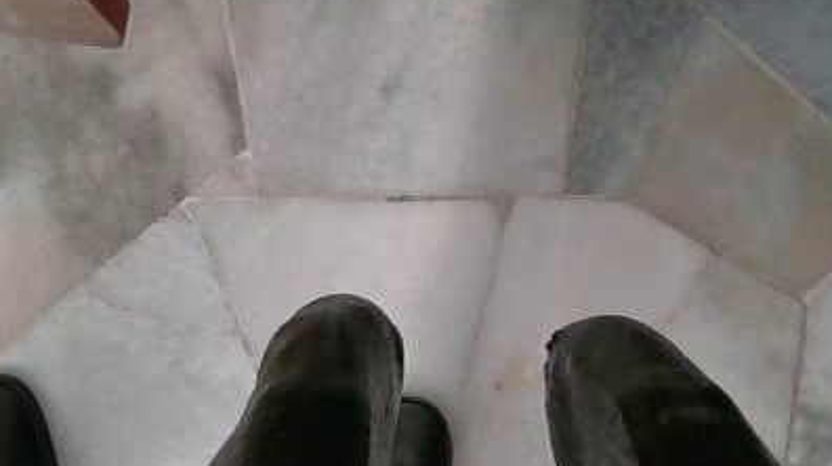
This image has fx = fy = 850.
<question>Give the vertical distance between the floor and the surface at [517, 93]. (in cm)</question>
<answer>0.0cm</answer>
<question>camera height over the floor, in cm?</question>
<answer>65.1cm</answer>
